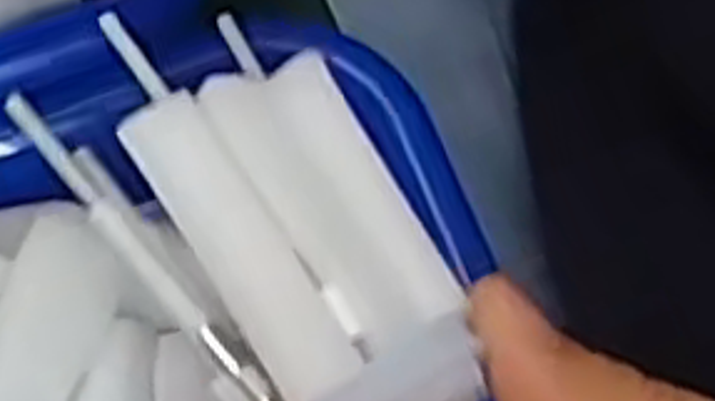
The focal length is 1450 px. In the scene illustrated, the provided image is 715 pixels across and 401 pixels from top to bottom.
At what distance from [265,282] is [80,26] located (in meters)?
0.093

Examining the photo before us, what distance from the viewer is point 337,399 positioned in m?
0.186

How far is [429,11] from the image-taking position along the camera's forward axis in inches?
17.93

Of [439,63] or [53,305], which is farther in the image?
[439,63]

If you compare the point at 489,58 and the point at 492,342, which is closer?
the point at 492,342

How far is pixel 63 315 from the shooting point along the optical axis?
0.829 ft

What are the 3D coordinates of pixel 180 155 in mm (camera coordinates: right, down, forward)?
(-24, -6, 196)

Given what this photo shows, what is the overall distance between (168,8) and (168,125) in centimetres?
7.9

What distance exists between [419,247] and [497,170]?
25.6 cm

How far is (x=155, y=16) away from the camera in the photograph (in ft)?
0.885

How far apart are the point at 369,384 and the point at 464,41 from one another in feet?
0.904

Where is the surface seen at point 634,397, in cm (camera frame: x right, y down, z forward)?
(3.8, 2.7, 19.8)

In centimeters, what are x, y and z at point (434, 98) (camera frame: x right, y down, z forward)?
(2.5, -3.3, 46.3)

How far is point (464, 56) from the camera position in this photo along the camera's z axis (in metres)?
0.452

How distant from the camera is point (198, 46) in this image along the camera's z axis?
271 mm

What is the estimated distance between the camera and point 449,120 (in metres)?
0.463

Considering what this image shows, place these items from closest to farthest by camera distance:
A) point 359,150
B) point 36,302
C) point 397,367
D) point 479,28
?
point 397,367 < point 359,150 < point 36,302 < point 479,28

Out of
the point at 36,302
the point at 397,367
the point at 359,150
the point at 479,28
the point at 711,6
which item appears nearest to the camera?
the point at 397,367

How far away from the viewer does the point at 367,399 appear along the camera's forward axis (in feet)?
0.610

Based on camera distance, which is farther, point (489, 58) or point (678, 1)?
point (489, 58)

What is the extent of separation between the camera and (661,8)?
1.118ft
